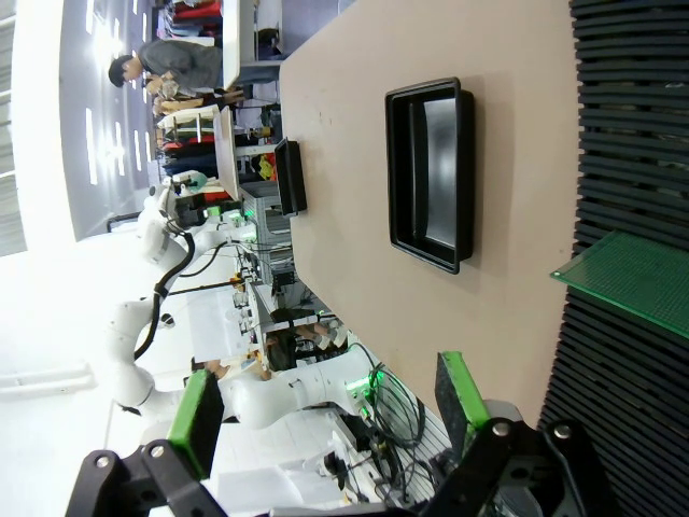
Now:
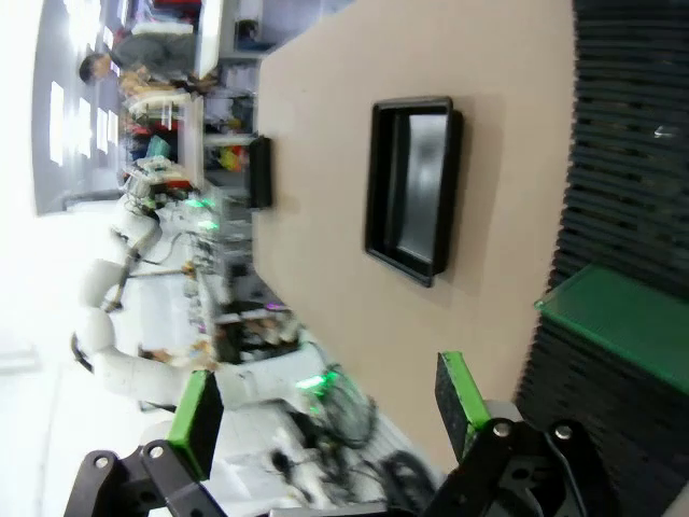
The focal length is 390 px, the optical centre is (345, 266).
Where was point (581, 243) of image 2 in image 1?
[601, 212]
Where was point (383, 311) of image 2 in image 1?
[418, 304]
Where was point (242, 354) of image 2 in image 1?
[297, 362]
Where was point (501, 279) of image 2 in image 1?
[528, 259]
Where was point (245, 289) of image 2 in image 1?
[294, 296]
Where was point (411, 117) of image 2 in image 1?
[425, 105]
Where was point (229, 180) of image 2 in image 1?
[268, 190]
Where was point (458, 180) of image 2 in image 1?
[475, 162]
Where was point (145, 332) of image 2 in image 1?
[196, 345]
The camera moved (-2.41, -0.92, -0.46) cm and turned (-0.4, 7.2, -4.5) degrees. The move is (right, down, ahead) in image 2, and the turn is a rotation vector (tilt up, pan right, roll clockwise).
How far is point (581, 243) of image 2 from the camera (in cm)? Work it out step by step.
In image 1: (601, 212)
Lens distortion: too large to triangulate
Estimated depth ≈ 24.4 cm
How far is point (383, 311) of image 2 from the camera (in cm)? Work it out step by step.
In image 1: (418, 304)
Lens distortion: small
With the camera's turn undone = (418, 304) rotated by (0.4, -7.2, 4.5) degrees = (365, 304)
Parallax in x = 365 - 383 = -18 px
Pixels from centre = 365 - 345 = 20 px
Depth = (focal length * move right - pixels from centre * move ahead) / parallax = (390 * (-2.41) - 20 * (-0.46)) / (-18) = (-939.9 - (-9.2)) / (-18) = -930.7 / (-18) = 51.7 cm
